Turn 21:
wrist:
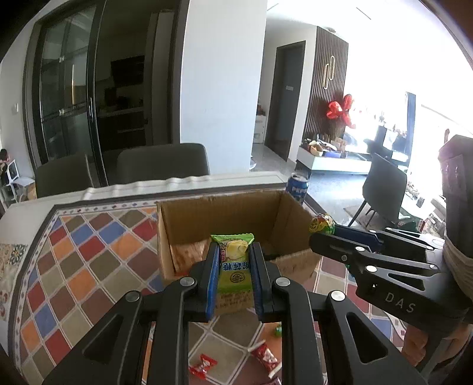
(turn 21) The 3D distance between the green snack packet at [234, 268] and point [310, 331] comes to 73 millimetres.
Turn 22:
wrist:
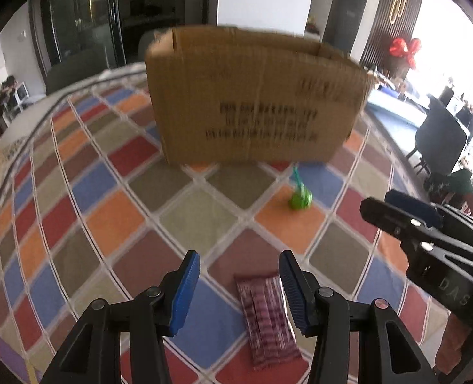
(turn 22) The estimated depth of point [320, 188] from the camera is 245 millimetres.
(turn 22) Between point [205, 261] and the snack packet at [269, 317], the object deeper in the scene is point [205, 261].
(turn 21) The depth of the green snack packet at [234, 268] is 116 millimetres.
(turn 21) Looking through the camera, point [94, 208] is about 468 millimetres away.
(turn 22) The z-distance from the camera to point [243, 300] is 160 millimetres.
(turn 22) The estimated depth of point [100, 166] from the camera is 245 millimetres.
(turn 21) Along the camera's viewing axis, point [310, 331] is 49 millimetres out.
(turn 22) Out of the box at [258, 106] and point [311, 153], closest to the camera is the box at [258, 106].
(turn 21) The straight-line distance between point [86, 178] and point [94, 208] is 276 millimetres.
